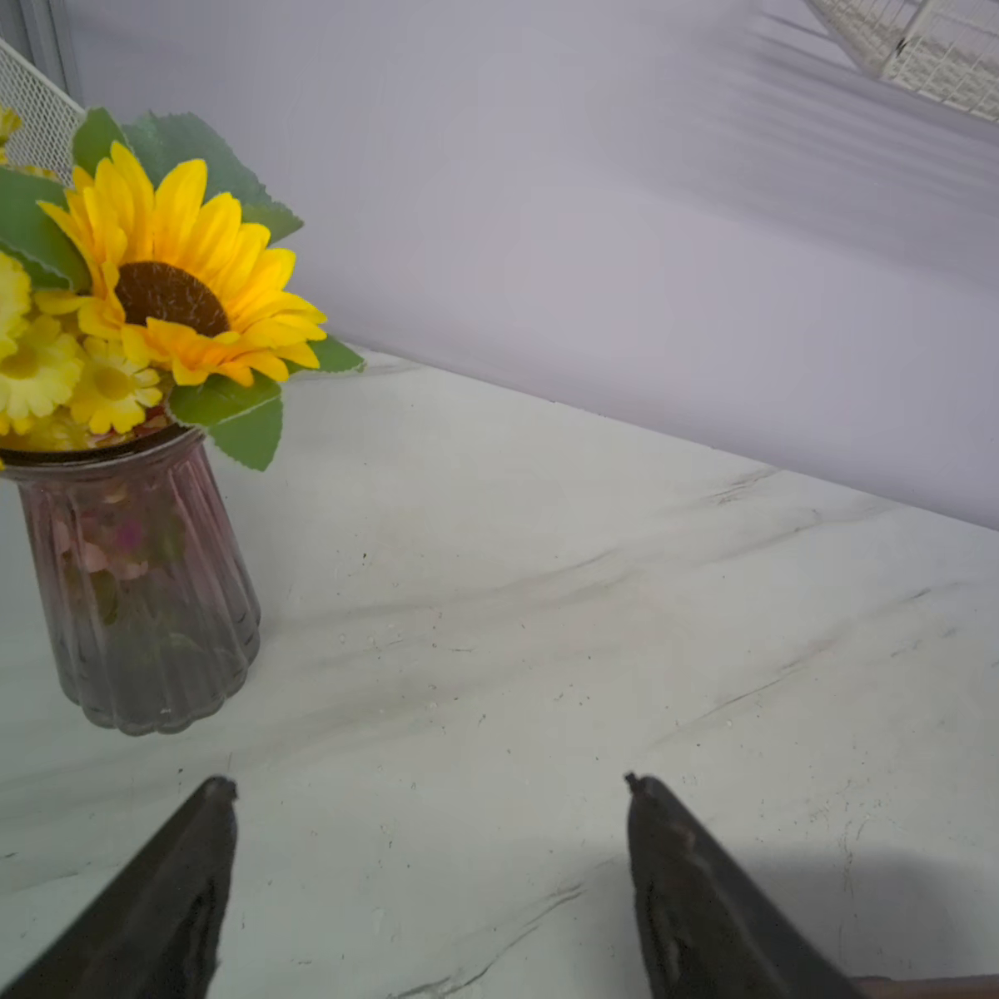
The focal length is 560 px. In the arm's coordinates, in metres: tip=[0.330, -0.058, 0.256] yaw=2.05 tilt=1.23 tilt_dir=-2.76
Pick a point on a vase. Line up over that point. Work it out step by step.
Vase: pixel (154, 615)
Where the gripper would land: (317, 965)
Error right in the picture ≈ -0.091 m
Error up in the picture ≈ 0.098 m
Picture right, in the arm's axes = (cos(yaw), sin(yaw)) = (cos(2.05), sin(2.05)) = (-0.461, 0.887)
Picture up, in the arm's axes = (-sin(yaw), cos(yaw)) = (-0.887, -0.461)
Move = error right × picture right + error up × picture up = -0.091 × (-0.461, 0.887) + 0.098 × (-0.887, -0.461) = (-0.045, -0.126) m
New position = tip + move = (0.330, -0.058) + (-0.045, -0.126) = (0.285, -0.184) m
Length of the move = √((-0.045)² + (-0.126)²) = 0.134 m
Lined up to begin with (within 0.02 m)? 0.134 ≥ 0.02, so no
